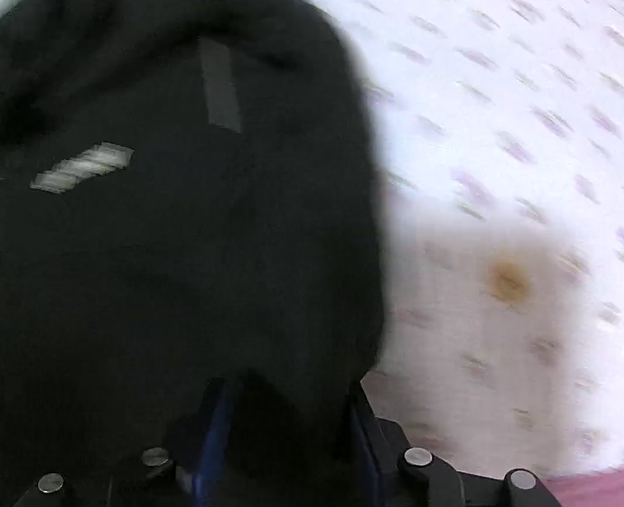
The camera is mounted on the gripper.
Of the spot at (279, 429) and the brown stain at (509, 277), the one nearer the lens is the spot at (279, 429).
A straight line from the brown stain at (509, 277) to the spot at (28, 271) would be 8.4 inches long.
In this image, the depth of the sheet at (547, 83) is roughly 5.5 inches.
